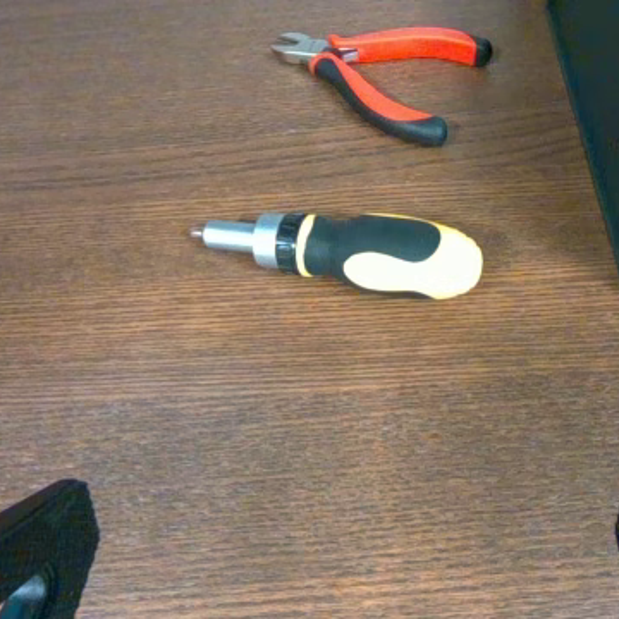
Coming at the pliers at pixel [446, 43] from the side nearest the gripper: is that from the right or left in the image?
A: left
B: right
A
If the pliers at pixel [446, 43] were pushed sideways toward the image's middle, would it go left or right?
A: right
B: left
B
